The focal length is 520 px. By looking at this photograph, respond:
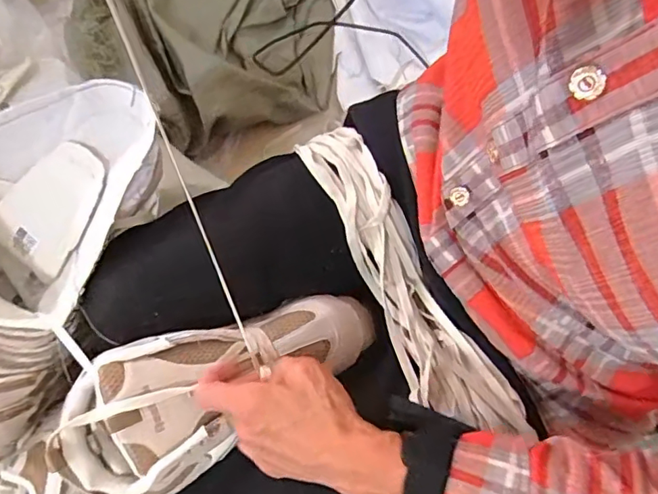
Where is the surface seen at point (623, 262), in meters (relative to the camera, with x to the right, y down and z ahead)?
(0.114, 0.006, 0.204)

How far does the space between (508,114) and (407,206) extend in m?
0.21

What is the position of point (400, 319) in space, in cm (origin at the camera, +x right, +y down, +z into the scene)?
(6.1, 6.2, 45.2)

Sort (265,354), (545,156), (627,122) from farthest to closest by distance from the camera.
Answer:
(265,354) > (545,156) > (627,122)

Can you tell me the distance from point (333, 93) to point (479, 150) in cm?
60.6

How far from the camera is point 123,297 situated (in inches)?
18.13

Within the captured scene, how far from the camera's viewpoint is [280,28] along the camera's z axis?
0.87 meters

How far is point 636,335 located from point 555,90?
0.10m

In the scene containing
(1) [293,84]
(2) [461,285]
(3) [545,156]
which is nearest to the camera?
(3) [545,156]

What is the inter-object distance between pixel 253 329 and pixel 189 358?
5.8 centimetres

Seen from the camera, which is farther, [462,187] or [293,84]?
[293,84]

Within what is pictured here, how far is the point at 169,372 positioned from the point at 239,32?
2.077 feet

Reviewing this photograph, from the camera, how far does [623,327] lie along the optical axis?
0.22 meters

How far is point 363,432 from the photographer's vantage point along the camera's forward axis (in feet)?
1.07

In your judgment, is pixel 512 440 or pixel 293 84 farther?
pixel 293 84

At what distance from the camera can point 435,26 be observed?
0.91 meters

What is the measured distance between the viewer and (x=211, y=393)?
35.4 cm

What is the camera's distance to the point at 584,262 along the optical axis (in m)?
0.22

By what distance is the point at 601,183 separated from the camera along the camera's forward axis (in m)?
0.21

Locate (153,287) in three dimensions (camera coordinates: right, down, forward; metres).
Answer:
(-0.160, 0.037, 0.473)

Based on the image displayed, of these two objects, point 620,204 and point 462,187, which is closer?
point 620,204

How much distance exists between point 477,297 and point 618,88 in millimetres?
200

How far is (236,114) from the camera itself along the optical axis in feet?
2.64
